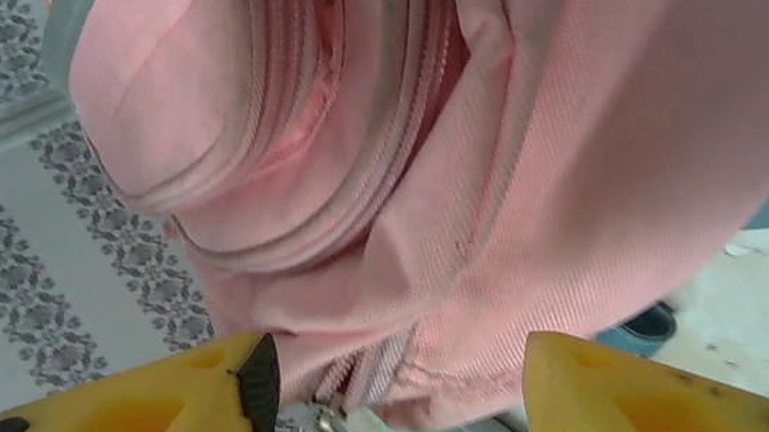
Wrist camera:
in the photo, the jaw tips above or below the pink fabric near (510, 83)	below
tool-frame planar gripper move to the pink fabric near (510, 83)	2.1cm right, then 3.5cm up
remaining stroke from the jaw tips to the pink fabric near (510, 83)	3.5cm
